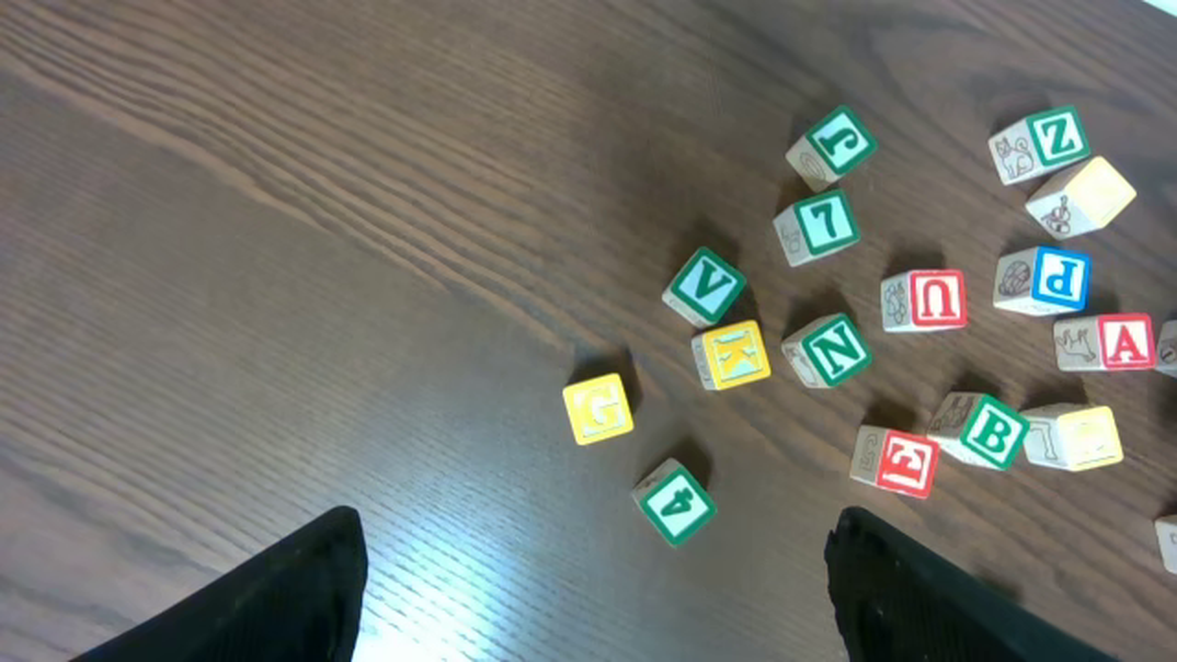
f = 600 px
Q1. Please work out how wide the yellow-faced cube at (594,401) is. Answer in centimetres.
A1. Close to 2.9 centimetres.

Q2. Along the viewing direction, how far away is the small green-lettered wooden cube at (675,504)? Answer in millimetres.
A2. Estimated at 300 millimetres.

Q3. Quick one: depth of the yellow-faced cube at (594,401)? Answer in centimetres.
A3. 30.2 centimetres or so.

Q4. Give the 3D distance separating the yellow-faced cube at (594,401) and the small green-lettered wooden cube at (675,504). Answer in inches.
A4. I'd say 2.6 inches.

